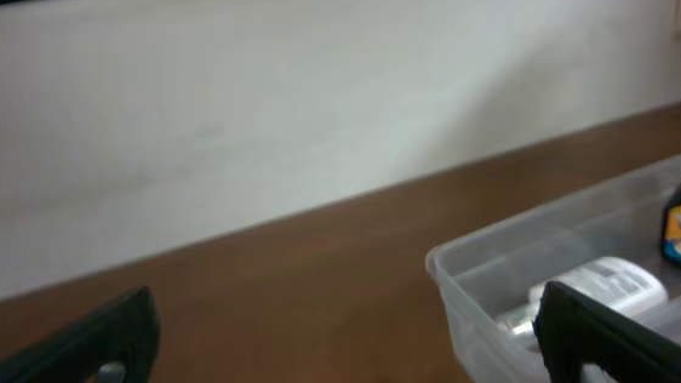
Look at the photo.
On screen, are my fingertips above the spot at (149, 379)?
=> Yes.
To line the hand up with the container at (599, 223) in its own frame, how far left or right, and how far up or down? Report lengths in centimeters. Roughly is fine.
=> Move the gripper 25 centimeters right and 15 centimeters down.
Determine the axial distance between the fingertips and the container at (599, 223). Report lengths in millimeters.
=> About 252 millimeters along the axis.
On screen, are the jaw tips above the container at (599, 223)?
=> No.
